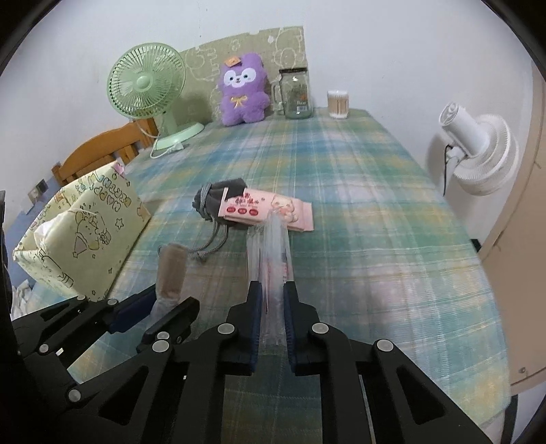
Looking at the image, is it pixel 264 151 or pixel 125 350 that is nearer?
pixel 125 350

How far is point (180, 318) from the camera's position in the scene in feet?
0.371

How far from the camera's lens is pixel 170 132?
531 mm

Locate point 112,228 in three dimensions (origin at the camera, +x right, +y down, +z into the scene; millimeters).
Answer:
(-179, -7, 189)

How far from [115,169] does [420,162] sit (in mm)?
858

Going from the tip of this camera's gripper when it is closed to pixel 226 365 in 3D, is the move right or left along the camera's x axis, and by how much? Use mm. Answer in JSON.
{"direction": "left", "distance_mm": 17}

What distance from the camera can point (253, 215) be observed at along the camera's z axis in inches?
7.54

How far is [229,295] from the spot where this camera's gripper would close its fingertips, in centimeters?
5.1

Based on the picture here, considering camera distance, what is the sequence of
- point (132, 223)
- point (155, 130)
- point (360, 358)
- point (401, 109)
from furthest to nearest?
point (155, 130)
point (401, 109)
point (132, 223)
point (360, 358)

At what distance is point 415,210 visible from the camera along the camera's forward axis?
196mm

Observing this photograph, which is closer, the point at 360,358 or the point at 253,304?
the point at 360,358

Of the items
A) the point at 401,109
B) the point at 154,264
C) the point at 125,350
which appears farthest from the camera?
the point at 401,109

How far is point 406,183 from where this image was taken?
231 mm

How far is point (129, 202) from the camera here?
0.218 m

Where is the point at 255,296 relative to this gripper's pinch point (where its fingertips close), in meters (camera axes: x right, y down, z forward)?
(-0.009, -0.006, -0.028)

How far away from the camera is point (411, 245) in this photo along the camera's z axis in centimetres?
16.6

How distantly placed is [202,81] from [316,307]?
69.5 centimetres

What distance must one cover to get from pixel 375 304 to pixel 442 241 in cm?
10.7

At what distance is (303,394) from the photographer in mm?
103

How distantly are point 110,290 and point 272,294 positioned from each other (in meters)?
0.194

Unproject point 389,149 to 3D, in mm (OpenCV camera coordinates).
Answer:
(207, -150, 306)

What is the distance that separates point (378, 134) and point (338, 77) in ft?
0.887

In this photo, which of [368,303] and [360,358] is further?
[368,303]

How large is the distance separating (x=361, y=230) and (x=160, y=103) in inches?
21.18

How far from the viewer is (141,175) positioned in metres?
0.396

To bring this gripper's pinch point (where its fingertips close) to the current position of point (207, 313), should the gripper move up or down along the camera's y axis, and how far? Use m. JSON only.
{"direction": "down", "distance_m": 0.026}

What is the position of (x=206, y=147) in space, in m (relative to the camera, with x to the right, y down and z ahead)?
(-0.144, -0.194, 0.422)
